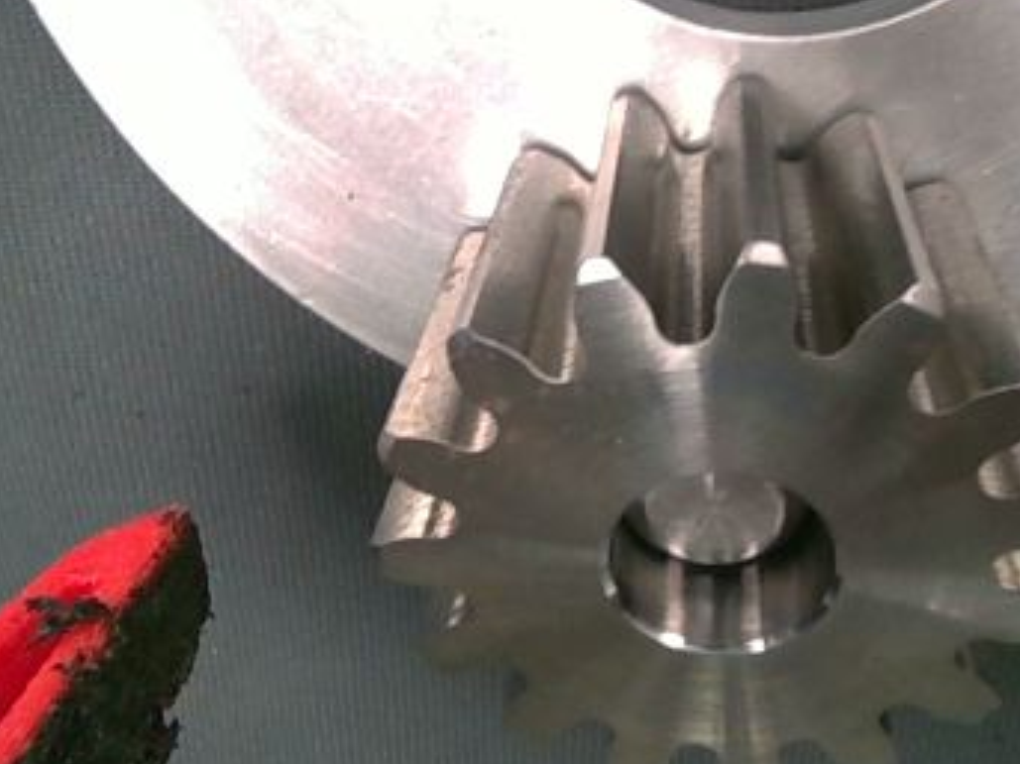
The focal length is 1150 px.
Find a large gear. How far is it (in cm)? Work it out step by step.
Location: (727, 453)
Edge pixels: (420, 585), (1006, 316)
Apparent span = √((1006 − 420)² + (585 − 316)²) = 645 px
Actual span ≈ 4.7 cm
Depth = focal length × actual span ÷ apparent span = 1150 × 4.7 ÷ 645 = 8.4 cm
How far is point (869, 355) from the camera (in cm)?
7.4
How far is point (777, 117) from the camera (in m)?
0.10
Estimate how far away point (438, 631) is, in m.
0.09
